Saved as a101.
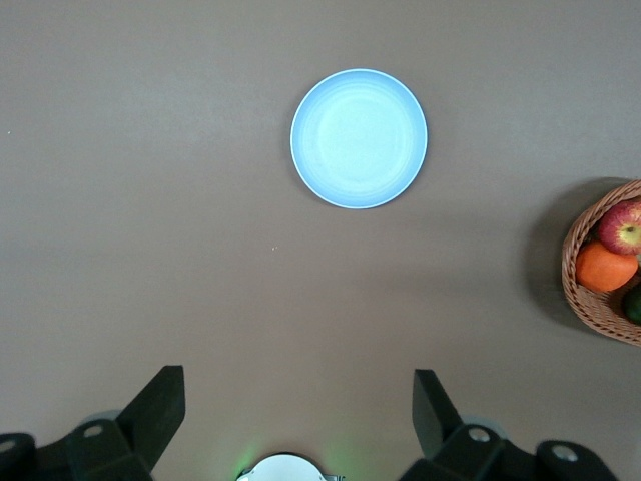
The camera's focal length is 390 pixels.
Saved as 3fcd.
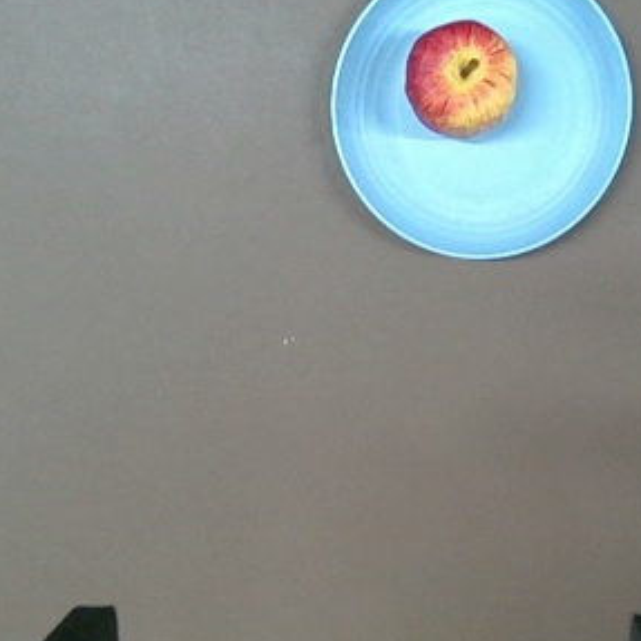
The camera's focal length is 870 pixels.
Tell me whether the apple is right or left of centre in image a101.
Right.

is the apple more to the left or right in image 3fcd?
Right.

